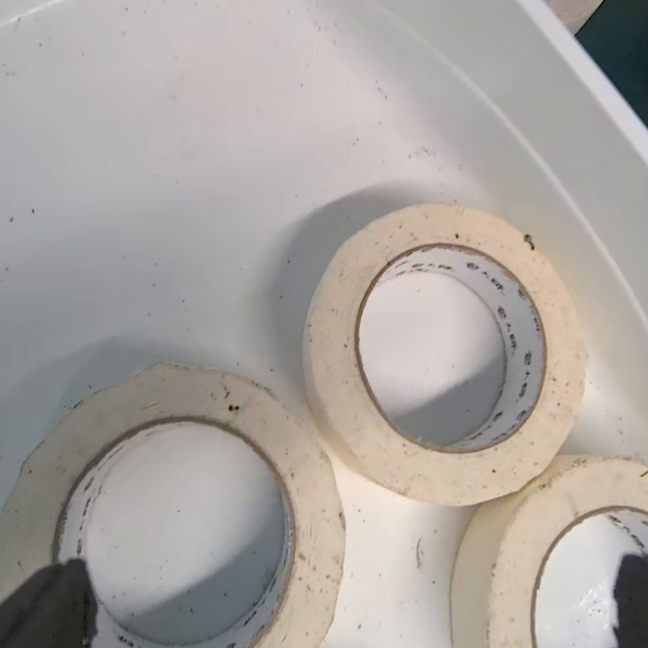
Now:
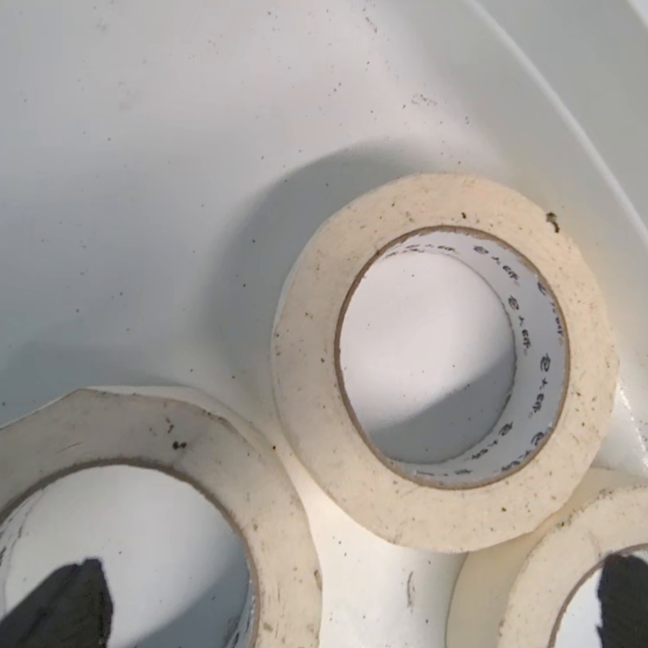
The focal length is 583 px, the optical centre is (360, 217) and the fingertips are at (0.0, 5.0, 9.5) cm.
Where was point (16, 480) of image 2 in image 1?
[109, 430]
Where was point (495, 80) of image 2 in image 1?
[480, 133]
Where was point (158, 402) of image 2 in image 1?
[217, 373]
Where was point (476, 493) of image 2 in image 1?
[470, 456]
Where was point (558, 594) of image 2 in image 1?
[541, 544]
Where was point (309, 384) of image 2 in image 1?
[334, 364]
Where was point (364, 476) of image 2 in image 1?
[379, 439]
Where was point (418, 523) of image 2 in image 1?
[423, 479]
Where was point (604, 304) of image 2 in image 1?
[573, 308]
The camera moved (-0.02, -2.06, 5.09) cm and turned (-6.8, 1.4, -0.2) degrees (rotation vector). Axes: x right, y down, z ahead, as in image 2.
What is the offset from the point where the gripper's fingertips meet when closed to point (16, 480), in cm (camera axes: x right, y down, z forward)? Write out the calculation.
Same point in image 1: (109, 430)
Lens distortion: small
Corrected for the turn = (109, 430) rotated by (6.8, -1.4, 0.2) degrees = (101, 355)
Parallax in y = 355 - 480 = -125 px
Pixels from centre = 355 - 217 = 138 px
Depth = (focal length * move down - pixels from centre * move ahead) / parallax = (583 * (-2.06) - 138 * 5.09) / (-125) = (-1200.98 - 702.42) / (-125) = -1903.4 / (-125) = 15.2 cm
Right of the camera: about -9.0 cm
Down from the camera: about 6.4 cm
Offset = (right, down, depth) - fingertips = (-9.0, 6.4, 15.2) - (0.0, 5.0, 9.5) = (-9.0, 1.4, 5.7) cm
Between the fingers? no
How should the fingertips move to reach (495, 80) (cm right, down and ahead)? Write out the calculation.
Same point in image 1: (480, 133)
Lens distortion: small
Corrected for the turn = (480, 133) rotated by (6.8, -1.4, 0.2) degrees = (468, 62)
Parallax in x = 468 - 495 = -27 px
Pixels from centre = 468 - 360 = 108 px
Depth = (focal length * move right - pixels from centre * move ahead) / parallax = (583 * (-0.02) - 108 * 5.09) / (-27) = (-11.66 - 549.72) / (-27) = -561.38 / (-27) = 20.8 cm
Right of the camera: about 4.8 cm
Down from the camera: about -4.6 cm
Offset = (right, down, depth) - fingertips = (4.8, -4.6, 20.8) - (0.0, 5.0, 9.5) = (4.8, -9.6, 11.3) cm
Between the fingers? no
